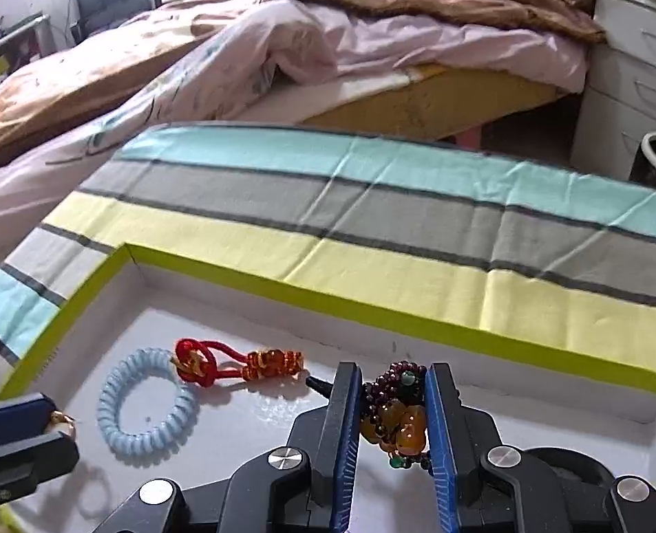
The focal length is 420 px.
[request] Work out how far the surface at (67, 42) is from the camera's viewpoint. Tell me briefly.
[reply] About 191.8 cm.
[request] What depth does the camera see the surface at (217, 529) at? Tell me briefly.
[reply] Roughly 6.7 cm.
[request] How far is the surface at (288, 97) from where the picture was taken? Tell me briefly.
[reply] 69.6 cm, roughly.
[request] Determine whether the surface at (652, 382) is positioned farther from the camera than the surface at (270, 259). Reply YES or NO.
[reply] NO
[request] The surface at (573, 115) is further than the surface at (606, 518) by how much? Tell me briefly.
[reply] About 98.7 cm further away.
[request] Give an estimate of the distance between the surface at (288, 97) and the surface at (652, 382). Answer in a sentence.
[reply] It comes to 69.5 cm.
